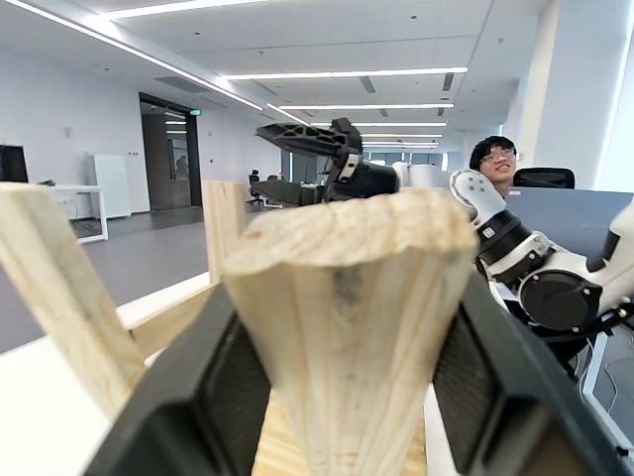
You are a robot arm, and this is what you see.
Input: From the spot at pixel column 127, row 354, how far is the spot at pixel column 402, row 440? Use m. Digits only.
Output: 0.159
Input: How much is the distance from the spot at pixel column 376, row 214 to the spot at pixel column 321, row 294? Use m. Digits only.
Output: 0.022
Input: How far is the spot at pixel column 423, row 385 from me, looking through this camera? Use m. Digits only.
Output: 0.079
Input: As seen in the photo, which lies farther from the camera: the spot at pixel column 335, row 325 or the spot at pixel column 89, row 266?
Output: spot at pixel column 89, row 266
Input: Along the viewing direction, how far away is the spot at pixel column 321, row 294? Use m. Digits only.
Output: 0.059
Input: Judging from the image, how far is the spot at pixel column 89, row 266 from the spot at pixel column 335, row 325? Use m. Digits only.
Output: 0.155
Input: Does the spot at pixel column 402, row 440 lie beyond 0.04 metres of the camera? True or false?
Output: True
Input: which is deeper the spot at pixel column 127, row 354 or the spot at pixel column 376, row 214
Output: spot at pixel column 127, row 354
